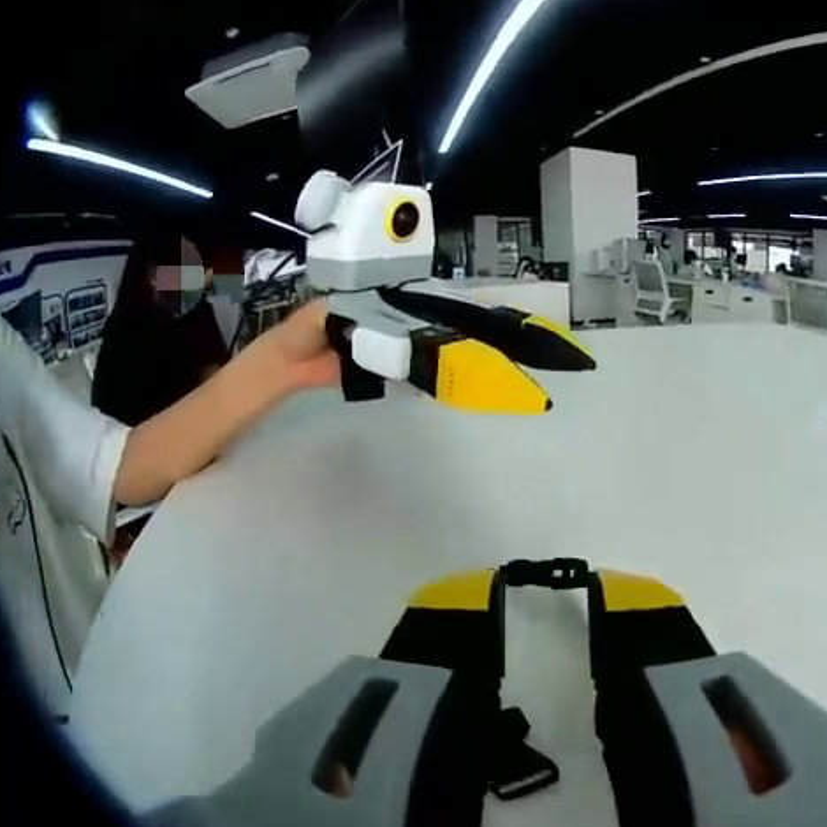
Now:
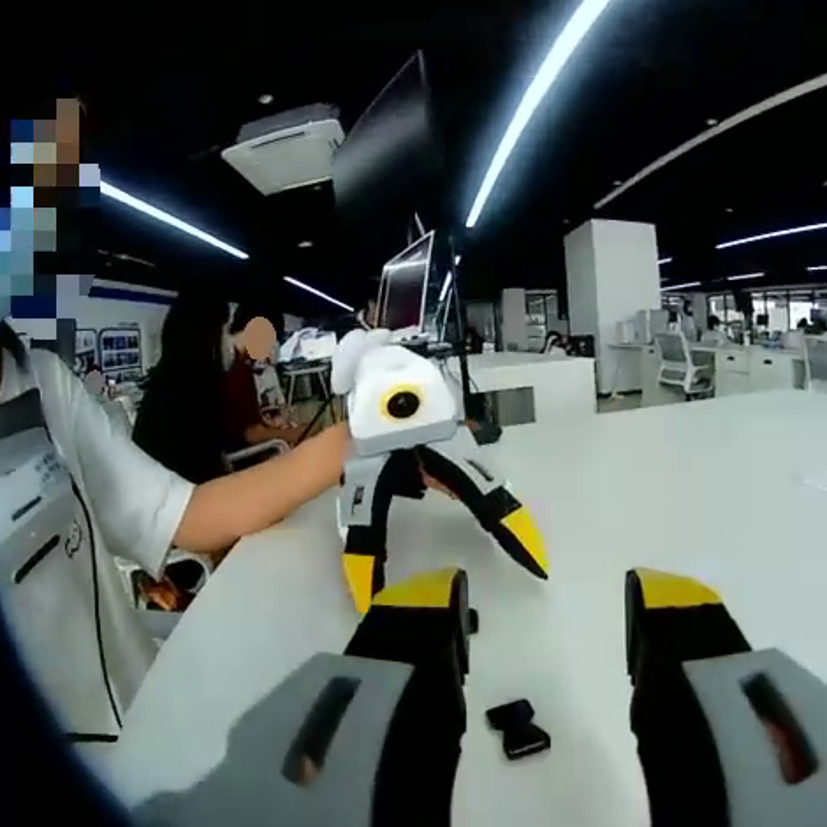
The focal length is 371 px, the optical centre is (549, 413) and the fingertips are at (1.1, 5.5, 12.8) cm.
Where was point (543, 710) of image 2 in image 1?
[539, 723]
